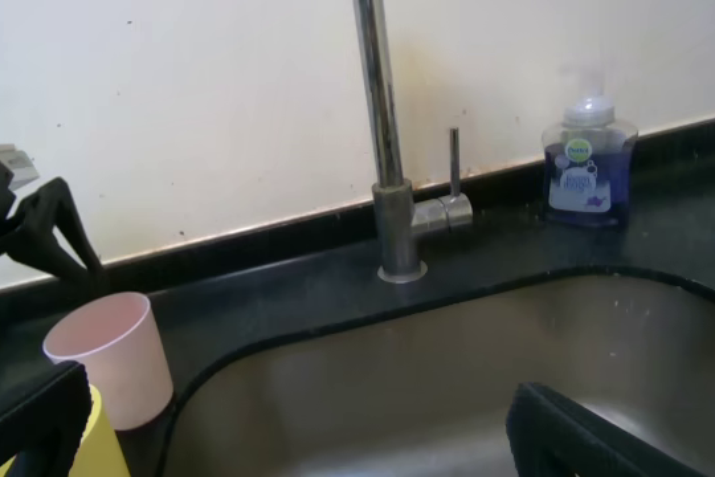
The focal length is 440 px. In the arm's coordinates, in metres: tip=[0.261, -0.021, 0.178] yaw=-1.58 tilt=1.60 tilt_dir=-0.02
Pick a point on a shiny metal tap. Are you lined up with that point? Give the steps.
Shiny metal tap: at (387, 133)
Spot straight below the gripper: below the image
Gap right in the image: about 0.063 m
Gap up in the image: about 0.282 m
Image right, in the arm's axes = (cos(yaw), sin(yaw)) = (cos(-1.58), sin(-1.58)) = (-0.009, -1.000)
Image up, in the arm's axes = (-sin(yaw), cos(yaw)) = (1.000, -0.009)
Move = gap right * image right + gap up * image up = 0.063 * (-0.009, -1.000) + 0.282 * (1.000, -0.009) = (0.281, -0.066) m
Target = tip + move = (0.261, -0.021) + (0.281, -0.066) = (0.542, -0.087) m
Distance to move = sqrt(0.281^2 + (-0.066)^2) = 0.289 m
Lined up (within 0.02 m)? 0.289 >= 0.02, so no
